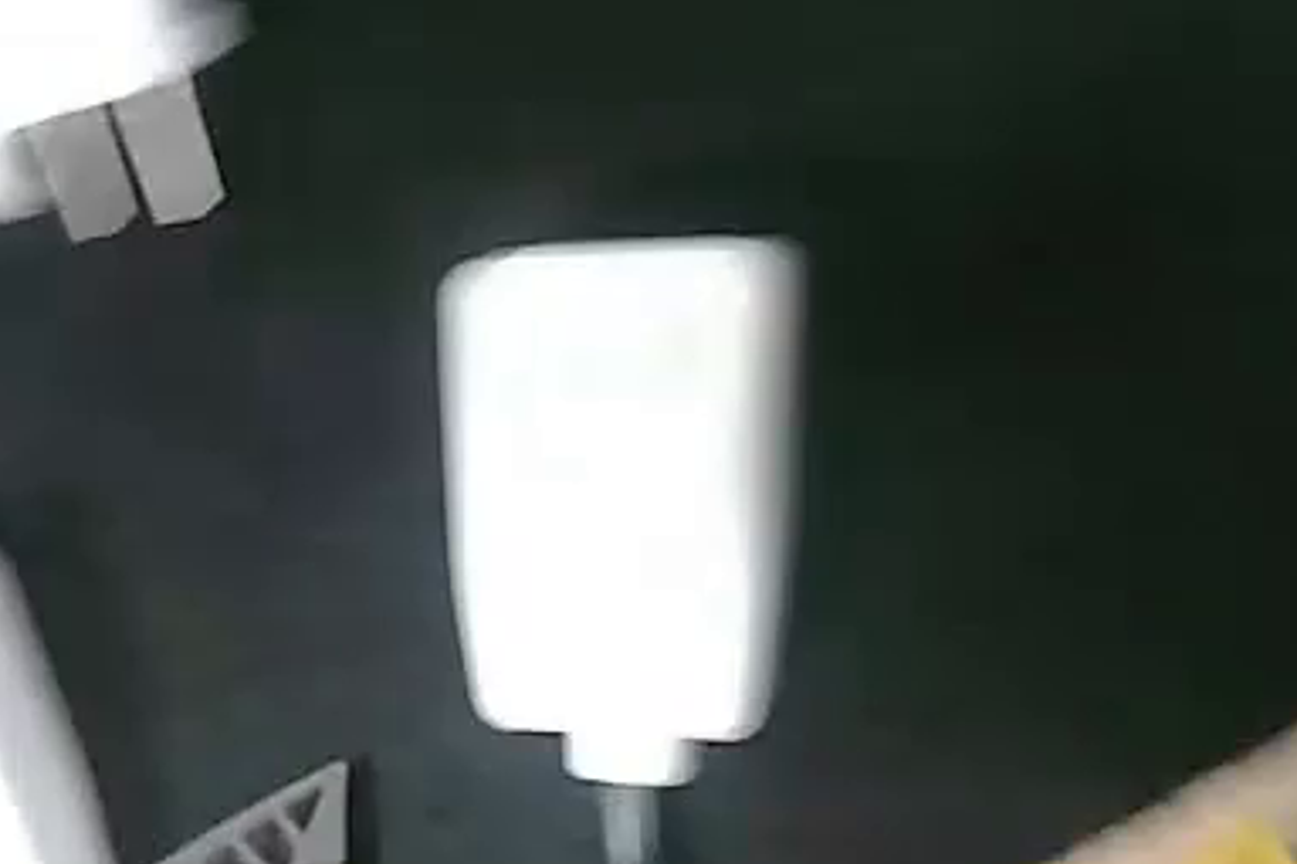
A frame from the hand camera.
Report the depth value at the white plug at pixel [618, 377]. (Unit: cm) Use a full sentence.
From where the picture was taken, the white plug at pixel [618, 377] is about 15.2 centimeters away.

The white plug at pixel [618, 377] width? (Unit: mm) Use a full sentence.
The white plug at pixel [618, 377] measures 37 millimeters across.

